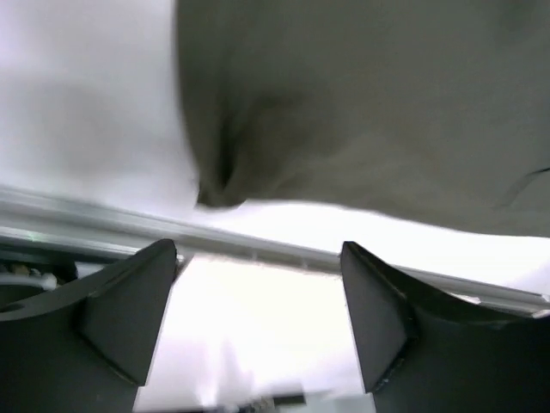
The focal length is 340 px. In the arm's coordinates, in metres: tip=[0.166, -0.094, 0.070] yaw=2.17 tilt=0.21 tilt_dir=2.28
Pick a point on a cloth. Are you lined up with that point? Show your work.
Cloth: at (369, 113)
Going straight down, the gripper lands at: (240, 175)
Gap right in the picture ≈ 0.069 m
Gap up in the picture ≈ 0.025 m
Picture right, in the arm's axes = (cos(yaw), sin(yaw)) = (cos(2.17), sin(2.17)) = (-0.564, 0.826)
Picture up, in the arm's axes = (-sin(yaw), cos(yaw)) = (-0.826, -0.564)
Move = gap right × picture right + gap up × picture up = 0.069 × (-0.564, 0.826) + 0.025 × (-0.826, -0.564) = (-0.060, 0.043) m
Target = tip + move = (0.166, -0.094) + (-0.060, 0.043) = (0.106, -0.051) m
Length of the move = √((-0.060)² + 0.043²) = 0.074 m
Lined up (within 0.02 m)? 0.074 ≥ 0.02, so no
